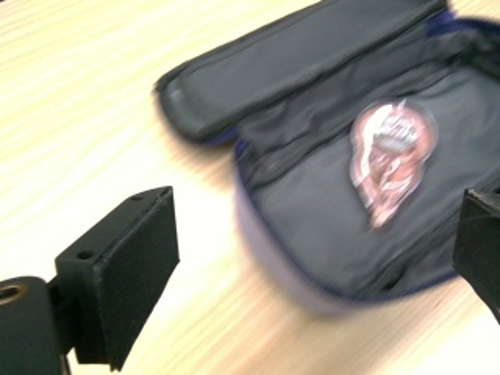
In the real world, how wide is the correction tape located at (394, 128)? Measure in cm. 4.7
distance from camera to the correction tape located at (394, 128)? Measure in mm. 232
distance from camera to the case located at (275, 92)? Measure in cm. 21.2
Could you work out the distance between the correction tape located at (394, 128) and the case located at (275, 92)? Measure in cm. 8.5
